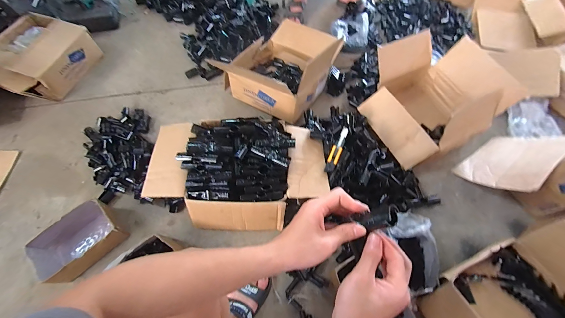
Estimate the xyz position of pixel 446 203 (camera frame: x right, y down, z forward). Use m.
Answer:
(0.616, 0.166, 0.897)

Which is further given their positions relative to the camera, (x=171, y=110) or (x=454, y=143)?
(x=171, y=110)

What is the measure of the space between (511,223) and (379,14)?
1212 mm

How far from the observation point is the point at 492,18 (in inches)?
54.55

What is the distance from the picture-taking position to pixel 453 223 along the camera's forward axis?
875 millimetres

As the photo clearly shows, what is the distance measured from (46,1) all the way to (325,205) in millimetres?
1710

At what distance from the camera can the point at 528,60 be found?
1.131 meters

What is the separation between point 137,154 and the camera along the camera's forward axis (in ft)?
2.874

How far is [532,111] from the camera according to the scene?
42.02 inches

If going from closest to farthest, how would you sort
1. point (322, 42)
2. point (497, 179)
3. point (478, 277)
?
point (478, 277), point (497, 179), point (322, 42)

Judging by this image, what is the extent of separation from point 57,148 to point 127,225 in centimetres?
52.9

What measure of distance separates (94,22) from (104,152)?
2.373ft

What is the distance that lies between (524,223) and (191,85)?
144.5cm

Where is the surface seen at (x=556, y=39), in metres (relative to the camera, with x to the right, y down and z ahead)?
(1.457, -0.635, 1.269)

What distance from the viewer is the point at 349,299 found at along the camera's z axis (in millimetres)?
294

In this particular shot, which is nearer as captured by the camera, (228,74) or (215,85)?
(228,74)

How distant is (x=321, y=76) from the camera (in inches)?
38.21

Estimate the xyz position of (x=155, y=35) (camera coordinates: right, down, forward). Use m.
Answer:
(-0.655, -0.635, 1.227)

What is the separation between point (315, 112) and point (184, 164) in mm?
579

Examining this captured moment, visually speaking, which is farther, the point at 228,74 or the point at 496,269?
the point at 228,74

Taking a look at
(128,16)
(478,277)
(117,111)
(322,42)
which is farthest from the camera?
(128,16)

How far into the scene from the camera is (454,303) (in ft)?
2.120

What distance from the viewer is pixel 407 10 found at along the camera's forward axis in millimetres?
1350
